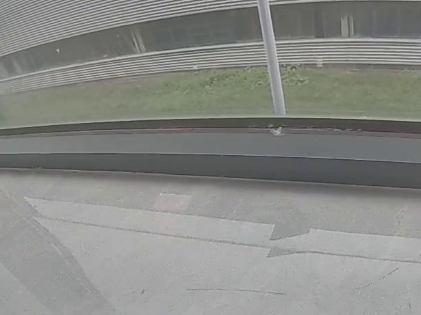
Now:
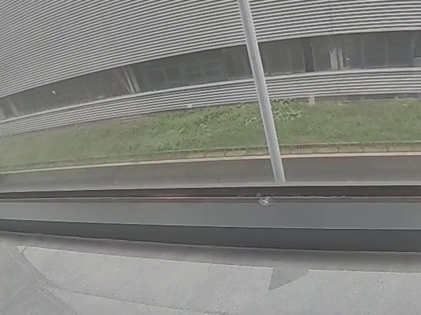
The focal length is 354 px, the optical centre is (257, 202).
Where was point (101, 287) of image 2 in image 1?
[101, 217]
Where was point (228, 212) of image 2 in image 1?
[237, 142]
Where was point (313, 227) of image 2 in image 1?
[327, 157]
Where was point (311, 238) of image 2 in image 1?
[324, 170]
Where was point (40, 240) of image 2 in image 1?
[40, 174]
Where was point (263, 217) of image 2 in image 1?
[274, 147]
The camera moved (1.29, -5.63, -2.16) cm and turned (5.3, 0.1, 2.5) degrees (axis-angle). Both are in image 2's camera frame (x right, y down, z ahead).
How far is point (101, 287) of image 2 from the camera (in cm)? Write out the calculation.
Match in image 1: (101, 217)
Lens distortion: too large to triangulate
Depth by eye ≈ 55.3 cm
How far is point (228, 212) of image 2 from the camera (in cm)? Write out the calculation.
Match in image 1: (237, 142)
Lens distortion: small
With the camera's turn undone = (237, 142) rotated by (-5.3, -0.1, -2.5) degrees = (235, 176)
Disparity in y = 176 - 212 = -36 px
Pixels from centre = 176 - 202 = -26 px
Depth = (focal length · move down - pixels from centre · move ahead) / disparity = (354 · (-5.63) - (-26) · (-2.16)) / (-36) = (-1993.02 - 56.16) / (-36) = -2049.18 / (-36) = 56.9 cm
